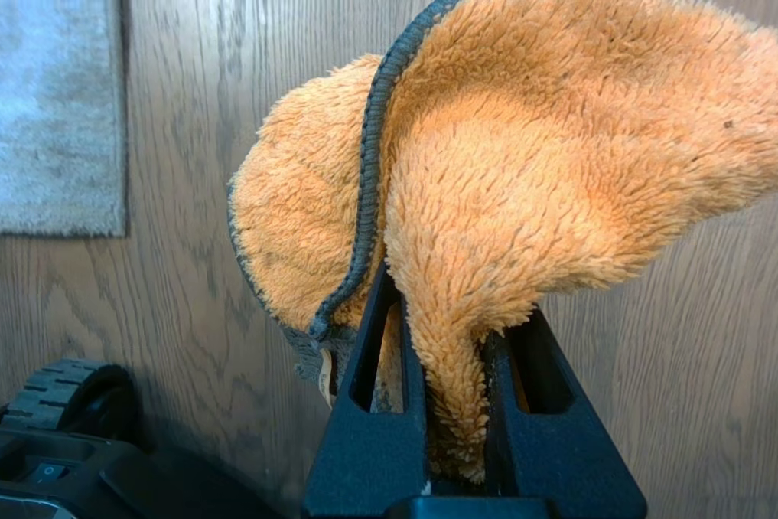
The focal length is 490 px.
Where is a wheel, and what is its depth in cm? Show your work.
Pixel: (75, 399)
Opposite edges: (22, 389), (138, 404)
Apparent span = √((138 − 22)² + (404 − 389)²) = 117 px
Actual span ≈ 11.5 cm
Distance = focal length × actual span / apparent span = 490 × 11.5 / 117 = 48.2 cm
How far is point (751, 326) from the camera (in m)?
0.520
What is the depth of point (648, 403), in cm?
55.2
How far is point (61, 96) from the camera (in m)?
0.477
